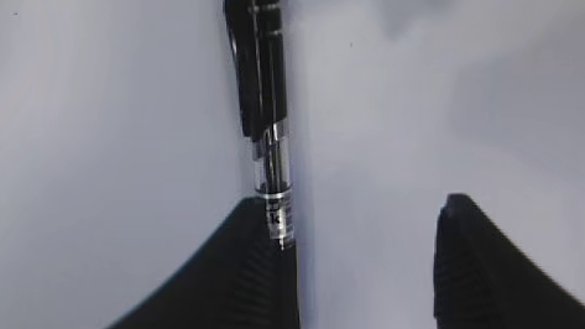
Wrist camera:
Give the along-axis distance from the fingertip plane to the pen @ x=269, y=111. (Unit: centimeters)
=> Counting only the direction the gripper points, the pen @ x=269, y=111 is ahead of the jaw tips by 6 centimetres.
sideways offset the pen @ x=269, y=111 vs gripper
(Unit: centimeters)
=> Measured left/right from the fingertips, the pen @ x=269, y=111 sits 2 centimetres left.
